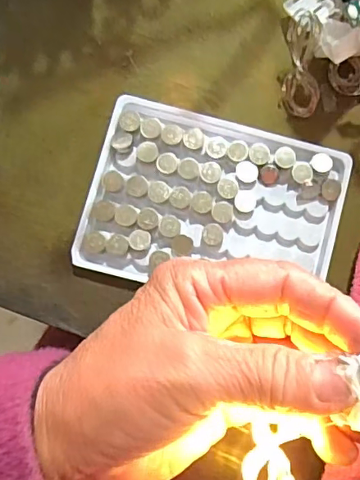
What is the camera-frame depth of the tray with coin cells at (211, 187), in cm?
26.7
